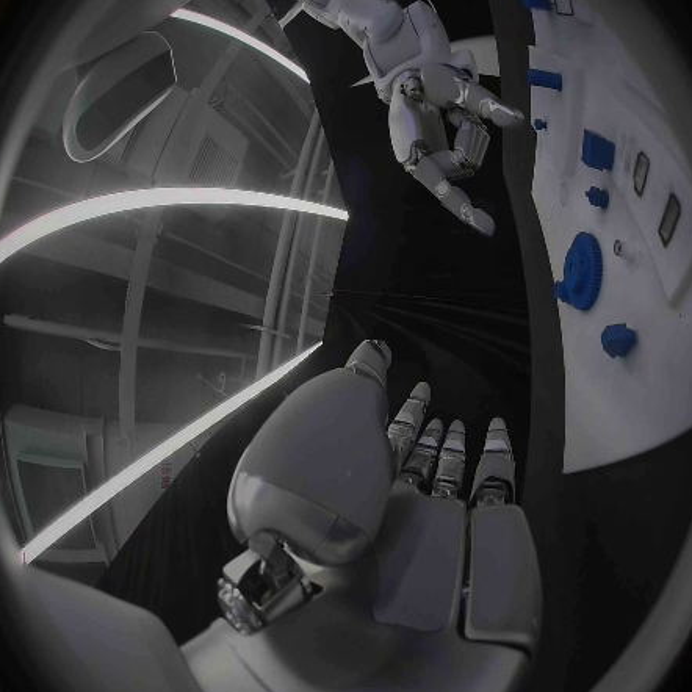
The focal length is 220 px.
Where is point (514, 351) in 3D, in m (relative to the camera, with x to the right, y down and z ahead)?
(0.771, 0.015, 0.788)

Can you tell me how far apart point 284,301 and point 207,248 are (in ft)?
3.313

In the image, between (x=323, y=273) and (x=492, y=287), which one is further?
(x=323, y=273)

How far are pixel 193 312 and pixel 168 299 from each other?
0.298 meters

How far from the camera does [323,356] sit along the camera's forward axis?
1.413 metres

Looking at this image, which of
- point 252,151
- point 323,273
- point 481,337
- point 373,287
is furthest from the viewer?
point 323,273

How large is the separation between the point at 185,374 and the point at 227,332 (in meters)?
0.633

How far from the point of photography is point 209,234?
194.7 cm

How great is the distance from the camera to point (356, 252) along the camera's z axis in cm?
153.9

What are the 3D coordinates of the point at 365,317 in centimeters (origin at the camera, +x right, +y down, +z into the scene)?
(12.3, -14.7, 133.0)

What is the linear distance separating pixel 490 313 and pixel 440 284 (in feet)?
1.044

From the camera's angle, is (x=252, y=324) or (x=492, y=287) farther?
(x=252, y=324)

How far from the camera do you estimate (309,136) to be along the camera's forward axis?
2.382 m

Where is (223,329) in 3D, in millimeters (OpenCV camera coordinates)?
(-1410, -158, 2204)

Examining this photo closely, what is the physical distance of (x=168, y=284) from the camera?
156.8 cm

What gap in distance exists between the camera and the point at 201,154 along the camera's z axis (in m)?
1.545

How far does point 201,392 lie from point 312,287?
187.3 centimetres

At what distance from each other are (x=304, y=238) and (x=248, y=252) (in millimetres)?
858

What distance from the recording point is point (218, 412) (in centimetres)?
140.7

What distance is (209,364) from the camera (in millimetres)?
2184

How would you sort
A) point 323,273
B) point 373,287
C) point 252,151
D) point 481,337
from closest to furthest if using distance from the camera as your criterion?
point 481,337 → point 373,287 → point 252,151 → point 323,273

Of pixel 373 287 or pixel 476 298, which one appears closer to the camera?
pixel 476 298

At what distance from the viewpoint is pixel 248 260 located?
2.387 metres
